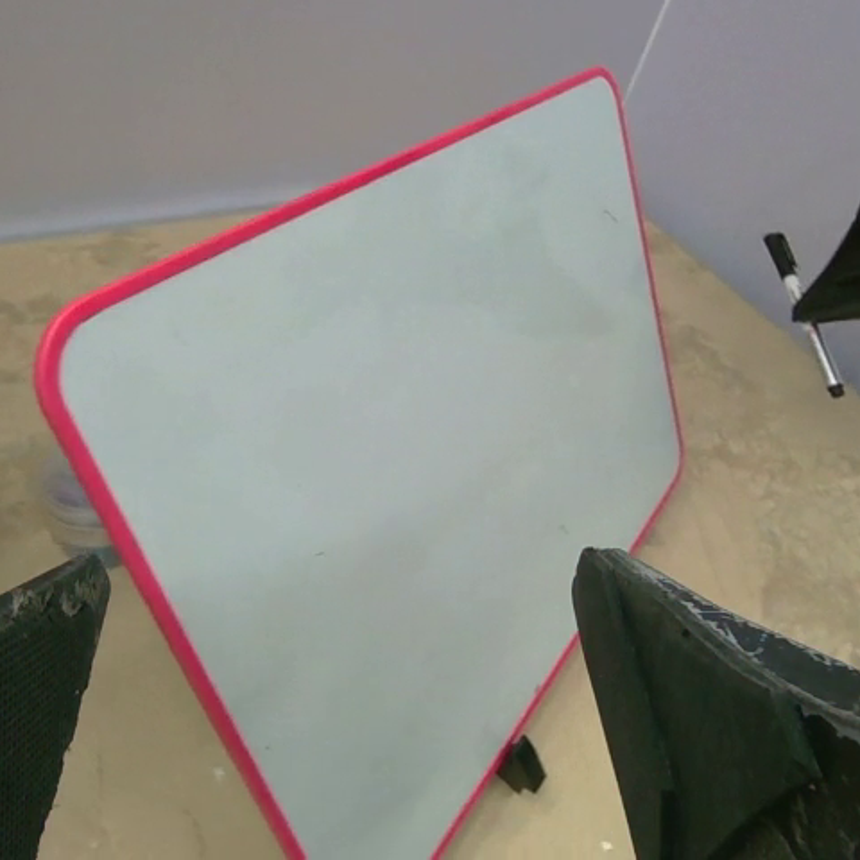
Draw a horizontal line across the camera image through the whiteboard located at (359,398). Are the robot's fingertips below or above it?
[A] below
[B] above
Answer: A
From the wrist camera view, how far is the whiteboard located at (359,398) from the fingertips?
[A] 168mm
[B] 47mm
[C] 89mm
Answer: A
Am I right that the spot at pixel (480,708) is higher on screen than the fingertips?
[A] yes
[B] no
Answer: B
